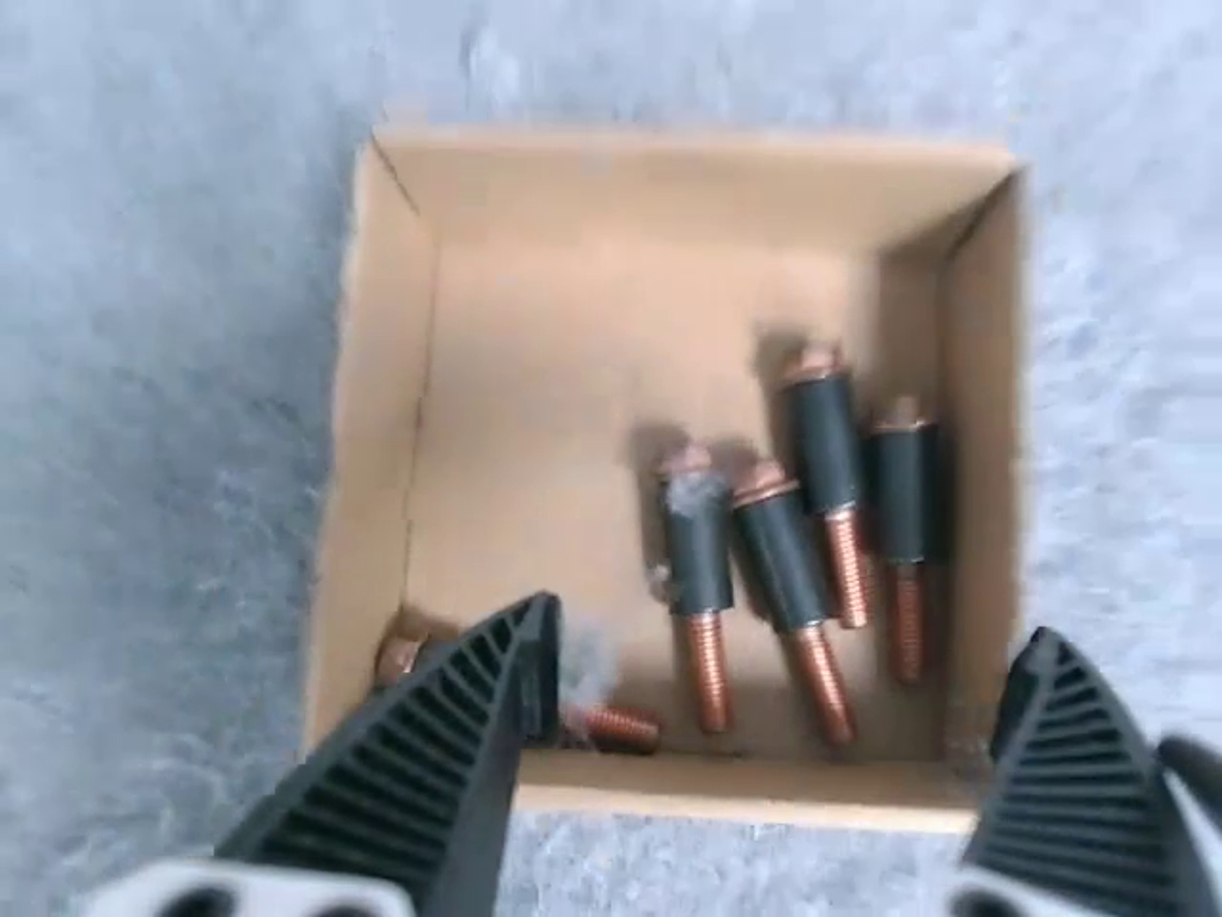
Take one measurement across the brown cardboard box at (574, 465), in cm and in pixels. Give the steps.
Actual span ≈ 15.5 cm
Edges: (334, 452), (1015, 491)
Apparent span = sqrt((1015 - 334)^2 + (491 - 452)^2) = 682 px
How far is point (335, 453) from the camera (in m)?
0.198
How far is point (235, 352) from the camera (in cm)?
25.6
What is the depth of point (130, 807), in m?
0.238
